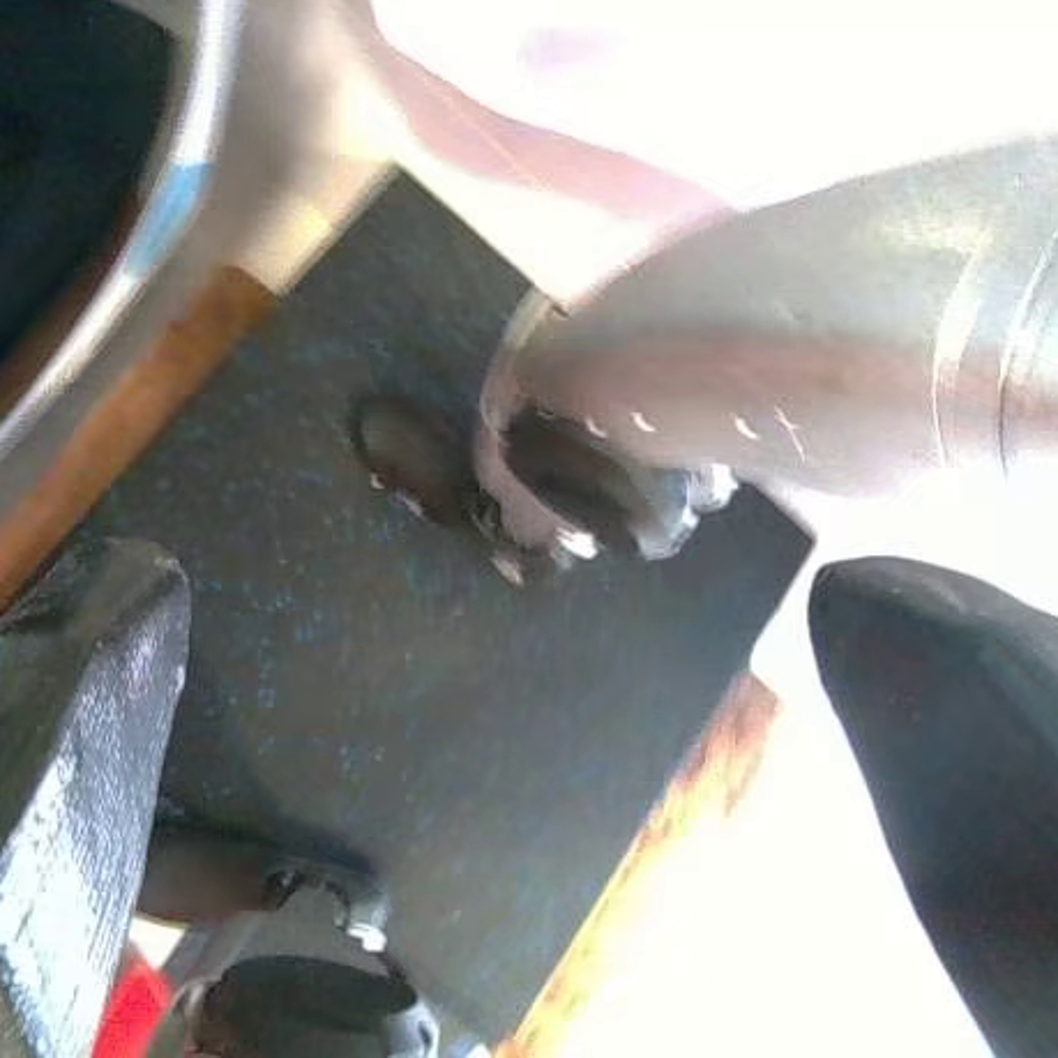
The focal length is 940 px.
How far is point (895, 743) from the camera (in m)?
0.088
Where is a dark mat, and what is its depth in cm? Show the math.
Location: (360, 644)
Endpoints: (192, 402), (652, 800)
Size in pixels = sqrt((652 - 192)^2 + (800 - 402)^2) = 608 px
Actual size ≈ 48.0 cm
Depth = focal length * actual size / size in pixels = 940 * 48.0 / 608 = 74.2 cm
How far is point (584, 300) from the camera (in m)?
0.329
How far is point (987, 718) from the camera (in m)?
0.074
